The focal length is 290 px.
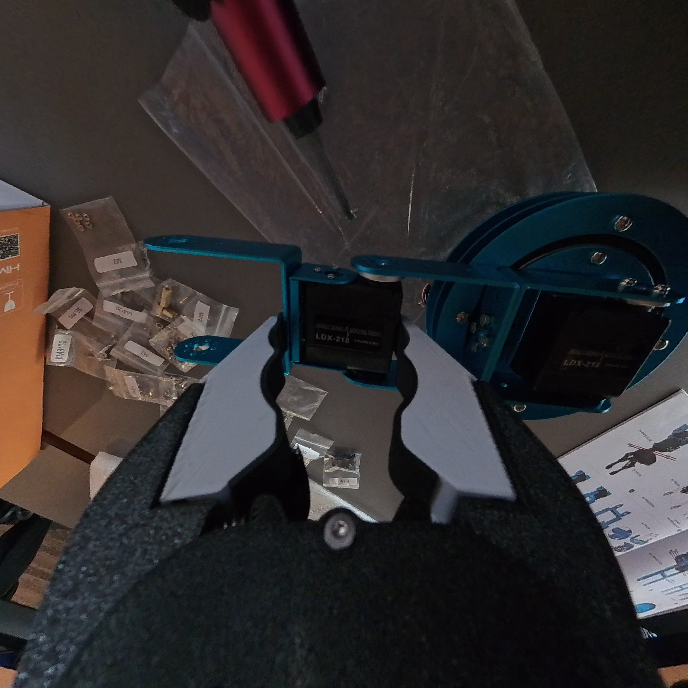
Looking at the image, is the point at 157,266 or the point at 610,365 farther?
the point at 157,266

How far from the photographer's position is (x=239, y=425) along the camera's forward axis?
0.250ft

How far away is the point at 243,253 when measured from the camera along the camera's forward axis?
114mm

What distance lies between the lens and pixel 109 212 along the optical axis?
0.195 meters

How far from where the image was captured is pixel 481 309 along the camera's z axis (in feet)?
0.435

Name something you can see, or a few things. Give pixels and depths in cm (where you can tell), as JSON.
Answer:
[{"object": "blue metal bracket", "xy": [294, 316], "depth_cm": 12.5}, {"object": "clear plastic bag", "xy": [428, 130]}, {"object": "orange box", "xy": [22, 335], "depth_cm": 21.9}, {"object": "screwdriver", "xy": [268, 56], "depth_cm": 7.1}, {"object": "printed instruction sheet", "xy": [632, 502], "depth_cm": 31.6}, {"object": "black servo", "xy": [346, 331], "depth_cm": 12.5}]

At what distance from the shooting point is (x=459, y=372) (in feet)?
0.315

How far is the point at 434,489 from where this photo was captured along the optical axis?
0.217 feet

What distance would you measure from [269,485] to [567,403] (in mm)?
135

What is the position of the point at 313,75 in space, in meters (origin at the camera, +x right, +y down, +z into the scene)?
(-0.008, -0.072, 0.077)

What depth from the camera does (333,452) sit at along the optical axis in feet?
0.990

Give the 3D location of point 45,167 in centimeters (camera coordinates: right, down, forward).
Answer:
(-18.9, -11.2, 18.3)

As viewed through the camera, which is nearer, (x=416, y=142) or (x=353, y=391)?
(x=416, y=142)

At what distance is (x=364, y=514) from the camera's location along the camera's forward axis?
0.350 meters

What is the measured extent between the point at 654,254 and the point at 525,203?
57 millimetres

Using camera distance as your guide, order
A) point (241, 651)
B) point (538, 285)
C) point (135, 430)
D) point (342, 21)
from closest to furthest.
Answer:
point (241, 651) → point (538, 285) → point (342, 21) → point (135, 430)

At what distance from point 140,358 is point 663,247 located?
1.114 feet

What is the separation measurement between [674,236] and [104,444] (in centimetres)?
46.3
